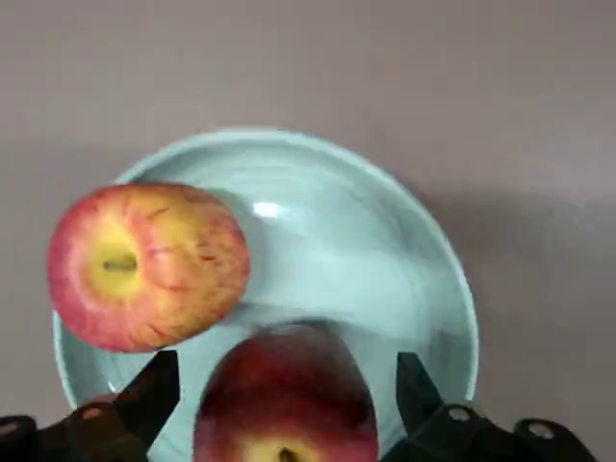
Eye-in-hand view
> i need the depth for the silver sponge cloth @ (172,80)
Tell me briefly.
I don't see the silver sponge cloth anywhere in the frame.
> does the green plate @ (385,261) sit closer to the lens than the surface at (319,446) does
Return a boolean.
False
